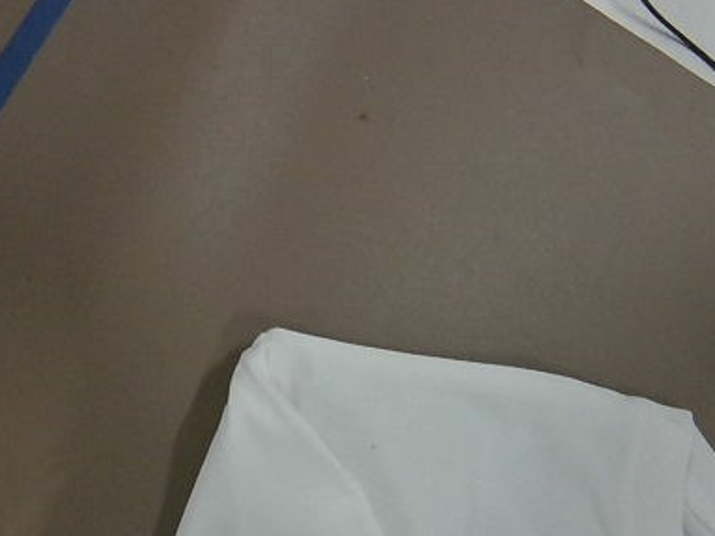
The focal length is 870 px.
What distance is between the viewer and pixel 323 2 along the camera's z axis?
0.351 meters

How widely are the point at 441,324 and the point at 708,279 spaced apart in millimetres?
138

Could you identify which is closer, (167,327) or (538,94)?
(167,327)

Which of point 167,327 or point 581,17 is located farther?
point 581,17

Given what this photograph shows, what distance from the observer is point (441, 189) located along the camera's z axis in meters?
0.348

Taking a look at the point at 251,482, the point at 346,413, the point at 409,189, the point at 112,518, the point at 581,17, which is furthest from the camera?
the point at 581,17

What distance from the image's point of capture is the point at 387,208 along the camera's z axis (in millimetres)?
334

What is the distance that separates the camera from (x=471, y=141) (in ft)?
1.187

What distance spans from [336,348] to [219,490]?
0.066m

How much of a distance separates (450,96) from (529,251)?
7.1 centimetres

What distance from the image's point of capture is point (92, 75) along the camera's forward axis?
298 mm

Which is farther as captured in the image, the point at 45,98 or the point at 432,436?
the point at 432,436

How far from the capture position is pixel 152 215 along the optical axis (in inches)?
11.51

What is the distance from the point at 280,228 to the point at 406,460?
0.093 metres

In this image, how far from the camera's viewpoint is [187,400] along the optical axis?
27.8 cm

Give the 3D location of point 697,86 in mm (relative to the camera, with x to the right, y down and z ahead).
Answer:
(159, -85, 430)

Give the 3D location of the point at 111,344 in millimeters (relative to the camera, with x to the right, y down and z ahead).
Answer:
(-79, 25, 272)

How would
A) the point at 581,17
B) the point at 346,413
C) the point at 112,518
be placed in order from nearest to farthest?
the point at 112,518, the point at 346,413, the point at 581,17

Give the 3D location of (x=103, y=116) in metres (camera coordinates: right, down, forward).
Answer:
(-0.088, -0.052, 0.295)

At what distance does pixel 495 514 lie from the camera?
0.312m

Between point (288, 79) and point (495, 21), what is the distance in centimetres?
10.8

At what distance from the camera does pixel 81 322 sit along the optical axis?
0.888ft

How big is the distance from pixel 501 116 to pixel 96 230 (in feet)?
0.588
